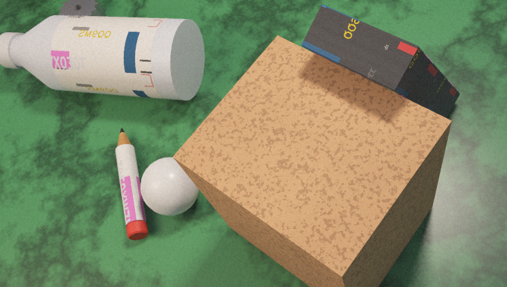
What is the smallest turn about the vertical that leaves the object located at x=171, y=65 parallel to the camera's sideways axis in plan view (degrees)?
13
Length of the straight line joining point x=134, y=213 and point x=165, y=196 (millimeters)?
37
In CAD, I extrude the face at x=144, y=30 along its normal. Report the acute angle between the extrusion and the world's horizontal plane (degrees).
84
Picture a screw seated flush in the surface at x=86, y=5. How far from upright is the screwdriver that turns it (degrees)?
0
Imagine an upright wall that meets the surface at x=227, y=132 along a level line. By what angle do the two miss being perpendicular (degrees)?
0
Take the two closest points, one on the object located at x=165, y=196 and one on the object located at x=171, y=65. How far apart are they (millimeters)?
49
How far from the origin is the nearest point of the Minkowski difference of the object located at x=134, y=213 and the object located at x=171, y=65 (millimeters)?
25
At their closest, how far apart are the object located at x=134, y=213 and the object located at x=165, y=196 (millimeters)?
8
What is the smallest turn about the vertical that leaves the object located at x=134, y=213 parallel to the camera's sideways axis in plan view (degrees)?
75
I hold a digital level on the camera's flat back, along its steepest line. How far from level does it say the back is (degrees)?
31
